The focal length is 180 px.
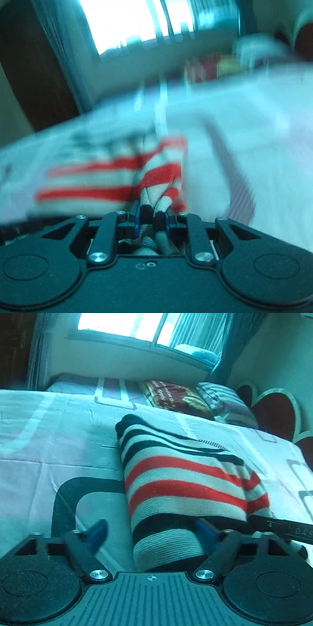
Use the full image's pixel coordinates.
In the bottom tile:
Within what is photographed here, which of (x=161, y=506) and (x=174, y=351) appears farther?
(x=174, y=351)

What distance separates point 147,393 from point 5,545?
1486 mm

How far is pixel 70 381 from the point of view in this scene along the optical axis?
4.185ft

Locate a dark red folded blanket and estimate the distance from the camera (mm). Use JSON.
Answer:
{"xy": [173, 396], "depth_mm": 1282}

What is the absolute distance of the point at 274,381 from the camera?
1462mm

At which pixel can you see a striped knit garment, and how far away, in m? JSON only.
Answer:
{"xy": [176, 481], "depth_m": 0.175}

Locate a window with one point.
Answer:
[142,327]

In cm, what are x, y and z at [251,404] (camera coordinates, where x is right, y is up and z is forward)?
(105.3, 73.1, 171.9)

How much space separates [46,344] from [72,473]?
169.0cm

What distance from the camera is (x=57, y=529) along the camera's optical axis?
15.3 cm

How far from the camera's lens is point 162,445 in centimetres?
22.0

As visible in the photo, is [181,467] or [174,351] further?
[174,351]

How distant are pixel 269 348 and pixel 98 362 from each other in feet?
6.293

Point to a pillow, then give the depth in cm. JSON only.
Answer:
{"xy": [227, 404], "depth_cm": 136.8}

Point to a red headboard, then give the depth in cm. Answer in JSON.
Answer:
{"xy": [275, 414], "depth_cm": 141.8}

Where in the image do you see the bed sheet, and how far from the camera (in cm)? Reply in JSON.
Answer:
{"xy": [31, 457], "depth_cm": 20.9}

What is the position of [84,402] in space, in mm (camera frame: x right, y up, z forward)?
(-166, 159, 376)

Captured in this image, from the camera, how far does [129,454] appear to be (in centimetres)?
21.9

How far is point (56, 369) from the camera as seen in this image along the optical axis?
1.357m

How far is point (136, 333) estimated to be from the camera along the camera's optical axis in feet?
4.881

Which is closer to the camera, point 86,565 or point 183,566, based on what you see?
point 86,565

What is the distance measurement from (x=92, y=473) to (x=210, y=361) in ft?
7.617

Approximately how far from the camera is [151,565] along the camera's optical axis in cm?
11.7
